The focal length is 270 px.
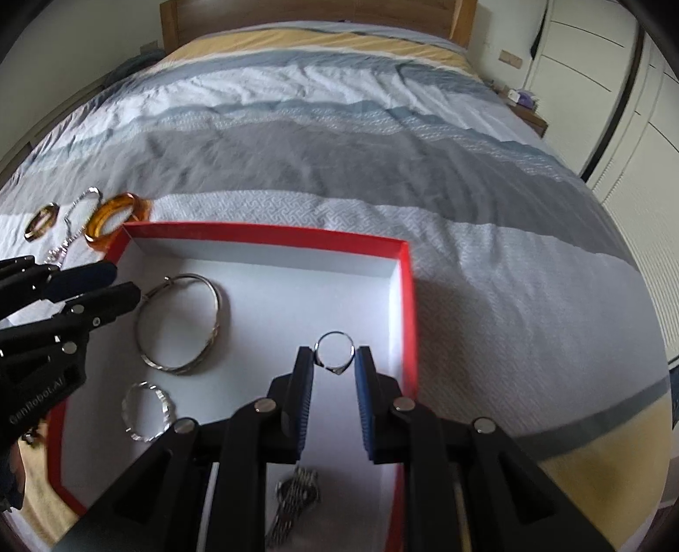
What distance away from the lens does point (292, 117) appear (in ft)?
1.059

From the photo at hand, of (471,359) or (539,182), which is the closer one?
(471,359)

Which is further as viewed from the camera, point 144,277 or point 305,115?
point 305,115

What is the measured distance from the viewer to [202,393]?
13.0 centimetres

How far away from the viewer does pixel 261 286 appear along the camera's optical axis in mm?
169

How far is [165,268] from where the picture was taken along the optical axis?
170 millimetres

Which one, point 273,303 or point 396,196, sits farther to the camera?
point 396,196

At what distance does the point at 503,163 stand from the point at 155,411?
0.461 m

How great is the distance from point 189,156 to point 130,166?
96mm

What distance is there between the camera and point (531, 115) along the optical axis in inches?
39.36

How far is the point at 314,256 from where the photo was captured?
0.166m

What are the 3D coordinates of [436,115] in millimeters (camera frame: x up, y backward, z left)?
(275, -377, -166)

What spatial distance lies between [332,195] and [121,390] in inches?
8.79

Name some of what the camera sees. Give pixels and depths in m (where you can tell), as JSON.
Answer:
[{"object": "large silver bangle", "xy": [181, 325]}, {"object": "red box", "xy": [405, 305], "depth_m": 0.138}, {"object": "watch", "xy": [294, 505], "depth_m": 0.097}]

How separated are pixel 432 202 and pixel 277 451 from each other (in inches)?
9.03

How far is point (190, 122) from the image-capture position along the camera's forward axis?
320 mm

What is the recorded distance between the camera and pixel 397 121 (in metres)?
0.331

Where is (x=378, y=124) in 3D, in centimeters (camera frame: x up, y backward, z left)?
(20.6, -32.0, -5.4)
